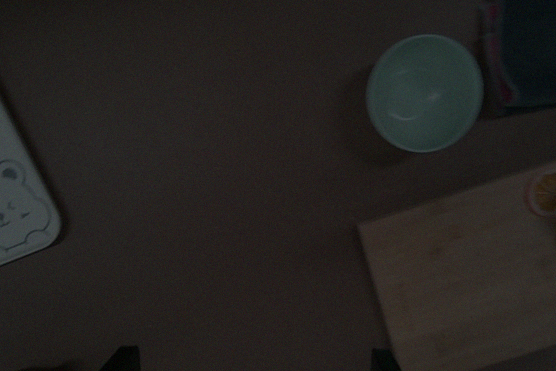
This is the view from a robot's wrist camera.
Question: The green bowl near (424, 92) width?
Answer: about 4.9 inches

